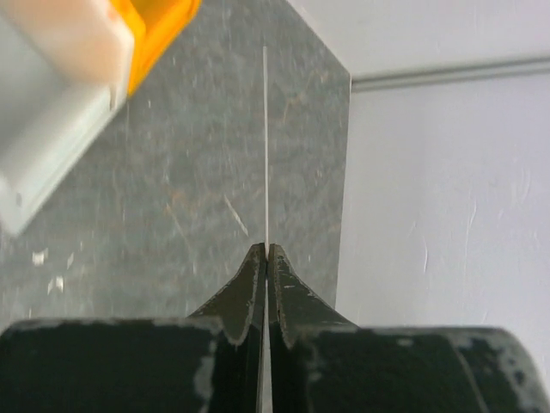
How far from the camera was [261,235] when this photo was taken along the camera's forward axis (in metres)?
0.50

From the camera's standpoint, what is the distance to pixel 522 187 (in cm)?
65.4

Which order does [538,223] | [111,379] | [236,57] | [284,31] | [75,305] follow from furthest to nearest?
[538,223], [284,31], [236,57], [75,305], [111,379]

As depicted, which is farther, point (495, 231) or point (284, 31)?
point (495, 231)

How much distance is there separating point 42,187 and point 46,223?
2.03 inches

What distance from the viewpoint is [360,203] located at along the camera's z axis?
2.578ft

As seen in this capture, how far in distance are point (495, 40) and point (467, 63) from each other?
8.1 cm

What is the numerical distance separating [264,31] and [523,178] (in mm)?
515

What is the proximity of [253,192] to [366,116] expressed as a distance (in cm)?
42.4

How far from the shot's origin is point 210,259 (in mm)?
412

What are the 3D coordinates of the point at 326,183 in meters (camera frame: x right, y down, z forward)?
(0.095, -0.042, 0.696)

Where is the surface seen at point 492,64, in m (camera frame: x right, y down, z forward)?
(0.400, -0.260, 0.683)

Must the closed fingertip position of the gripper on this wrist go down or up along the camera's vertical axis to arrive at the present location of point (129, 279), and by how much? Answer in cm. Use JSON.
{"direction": "down", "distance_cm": 4.4}

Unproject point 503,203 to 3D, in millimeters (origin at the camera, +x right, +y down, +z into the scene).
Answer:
(409, -5, 666)

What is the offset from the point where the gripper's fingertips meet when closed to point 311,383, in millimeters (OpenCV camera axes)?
(6, -4, -118)

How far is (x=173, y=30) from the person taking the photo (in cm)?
29.7

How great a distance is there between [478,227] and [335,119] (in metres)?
0.33

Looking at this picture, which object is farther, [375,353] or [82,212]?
[82,212]

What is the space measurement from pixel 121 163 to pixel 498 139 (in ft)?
2.15

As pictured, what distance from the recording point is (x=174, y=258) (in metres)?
0.36

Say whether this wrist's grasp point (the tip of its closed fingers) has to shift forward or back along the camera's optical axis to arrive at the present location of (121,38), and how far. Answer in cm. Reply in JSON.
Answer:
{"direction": "forward", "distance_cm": 6.4}

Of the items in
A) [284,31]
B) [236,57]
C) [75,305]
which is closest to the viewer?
[75,305]

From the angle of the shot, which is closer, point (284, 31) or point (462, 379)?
point (462, 379)

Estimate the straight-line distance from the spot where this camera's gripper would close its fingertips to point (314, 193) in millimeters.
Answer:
508

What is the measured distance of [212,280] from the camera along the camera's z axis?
418 mm

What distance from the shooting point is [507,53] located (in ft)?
2.14

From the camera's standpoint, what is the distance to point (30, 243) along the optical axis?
0.810ft
